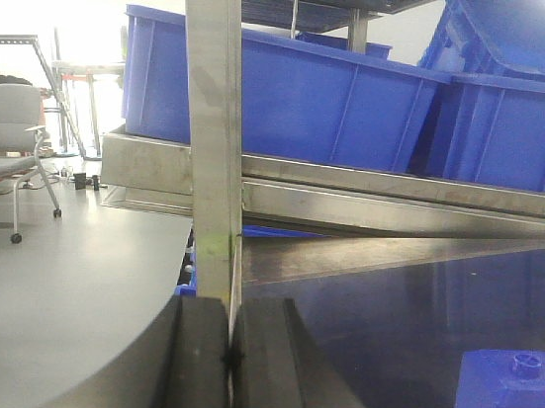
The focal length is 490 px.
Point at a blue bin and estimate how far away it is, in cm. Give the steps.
Location: (489, 140)
Endpoints: (484, 182), (499, 76)
Span in pixels = sqrt((499 - 484)^2 + (182 - 76)^2) = 107 px
Physical span ≈ 14.3 cm
Depth = focal length * physical span / span in pixels = 490 * 14.3 / 107 = 65.5 cm
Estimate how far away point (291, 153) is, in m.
0.72
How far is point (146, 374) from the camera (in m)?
0.08
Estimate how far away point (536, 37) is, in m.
0.89
